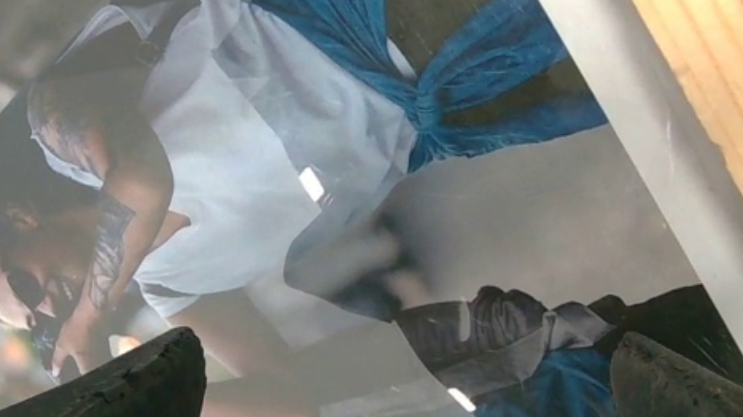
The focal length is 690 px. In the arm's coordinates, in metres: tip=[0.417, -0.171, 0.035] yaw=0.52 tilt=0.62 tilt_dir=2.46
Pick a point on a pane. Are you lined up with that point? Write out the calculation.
Pane: at (217, 85)
Spot straight below the gripper: (422, 321)
Offset right in the image ≈ -0.049 m
Offset up in the image ≈ 0.053 m
Image right, in the arm's axes = (cos(yaw), sin(yaw)) = (cos(0.52), sin(0.52)) = (0.868, 0.497)
Image up, in the arm's axes = (-sin(yaw), cos(yaw)) = (-0.497, 0.868)
Move = offset right × image right + offset up × image up = -0.049 × (0.868, 0.497) + 0.053 × (-0.497, 0.868) = (-0.069, 0.022) m
Target = tip + move = (0.417, -0.171) + (-0.069, 0.022) = (0.348, -0.149) m
Length of the move = √((-0.069)² + 0.022²) = 0.072 m
Lined up (within 0.02 m)? 0.072 ≥ 0.02, so no
